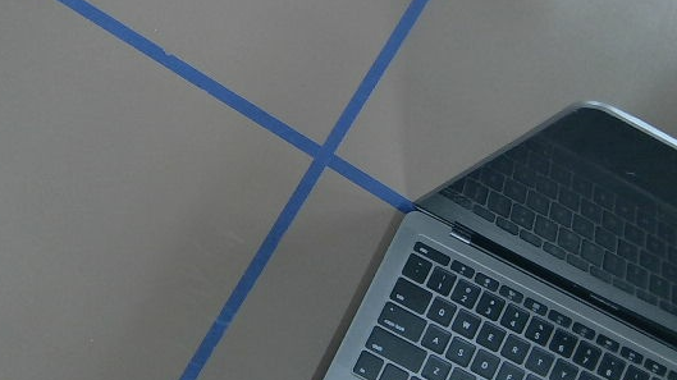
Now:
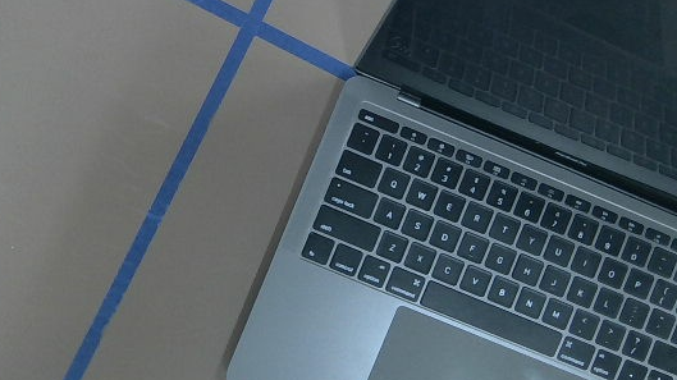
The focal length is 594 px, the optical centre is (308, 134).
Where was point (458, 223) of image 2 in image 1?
[498, 353]
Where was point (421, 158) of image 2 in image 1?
[468, 290]
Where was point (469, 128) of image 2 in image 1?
[512, 266]
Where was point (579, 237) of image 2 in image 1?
[607, 374]
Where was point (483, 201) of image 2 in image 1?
[521, 334]
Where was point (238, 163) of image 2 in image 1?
[302, 279]
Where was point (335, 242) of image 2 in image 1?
[385, 361]
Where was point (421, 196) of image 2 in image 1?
[466, 325]
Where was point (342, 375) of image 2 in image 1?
out of view
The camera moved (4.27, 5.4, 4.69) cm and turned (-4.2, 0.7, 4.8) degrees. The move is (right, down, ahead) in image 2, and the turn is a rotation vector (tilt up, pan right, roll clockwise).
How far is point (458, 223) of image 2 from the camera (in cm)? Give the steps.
Match in image 1: (498, 353)
Lens distortion: small
With the camera's turn undone = (498, 353) rotated by (4.2, -0.7, -4.8) degrees = (501, 288)
Shift in y = 288 - 223 = 65 px
Pixels from centre = 288 - 134 = 154 px
Depth = (focal length * move down - pixels from centre * move ahead) / shift = (594 * 5.4 - 154 * 4.69) / 65 = (3207.6 - 722.26) / 65 = 2485.34 / 65 = 38.2 cm
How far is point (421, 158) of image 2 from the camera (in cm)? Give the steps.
Match in image 1: (468, 290)
Lens distortion: small
With the camera's turn undone = (468, 290) rotated by (4.2, -0.7, -4.8) degrees = (468, 231)
Shift in y = 231 - 158 = 73 px
Pixels from centre = 231 - 134 = 97 px
Depth = (focal length * move down - pixels from centre * move ahead) / shift = (594 * 5.4 - 97 * 4.69) / 73 = (3207.6 - 454.93) / 73 = 2752.67 / 73 = 37.7 cm
